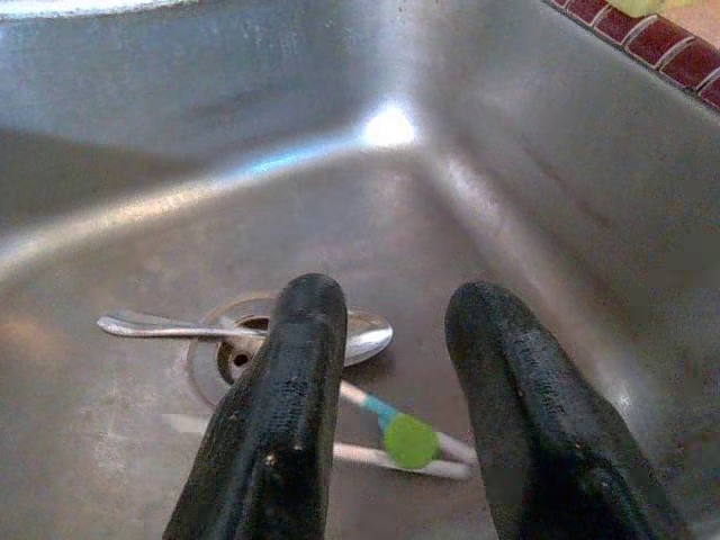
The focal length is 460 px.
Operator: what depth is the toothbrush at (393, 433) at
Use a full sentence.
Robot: The depth at the toothbrush at (393, 433) is 24.9 cm.
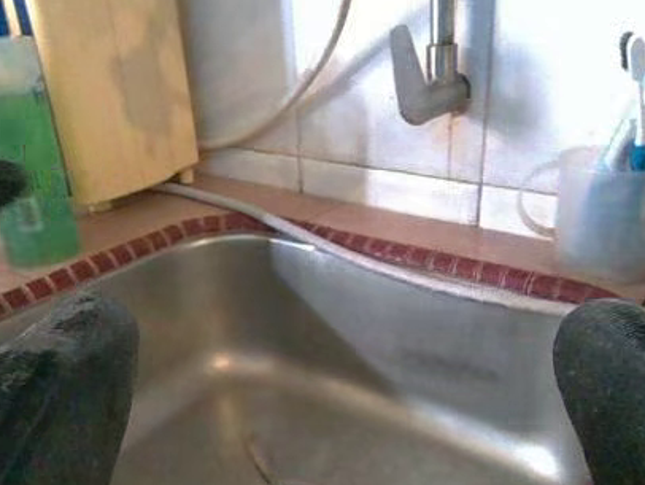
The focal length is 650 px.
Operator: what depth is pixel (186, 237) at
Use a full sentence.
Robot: The depth at pixel (186, 237) is 57.1 cm.
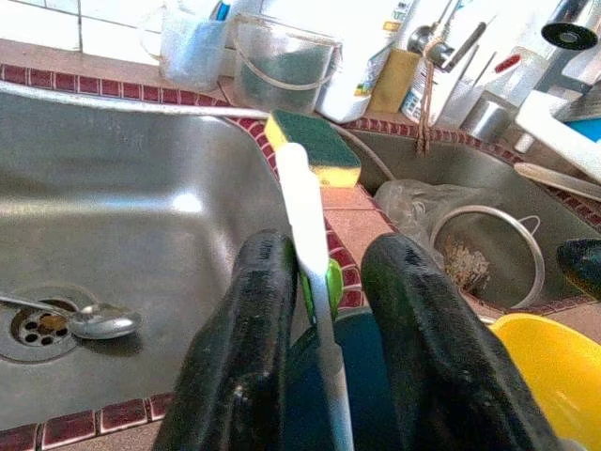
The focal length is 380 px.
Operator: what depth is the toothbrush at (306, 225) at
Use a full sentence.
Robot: The depth at the toothbrush at (306, 225) is 8.8 cm.
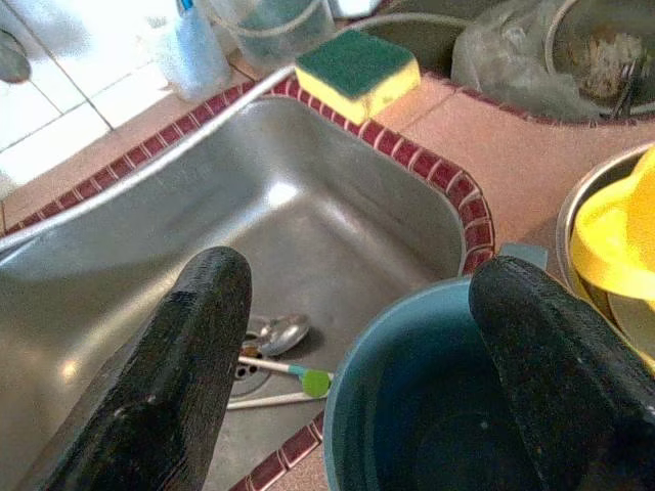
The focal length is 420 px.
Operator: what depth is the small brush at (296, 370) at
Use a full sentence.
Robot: The depth at the small brush at (296, 370) is 39.0 cm.
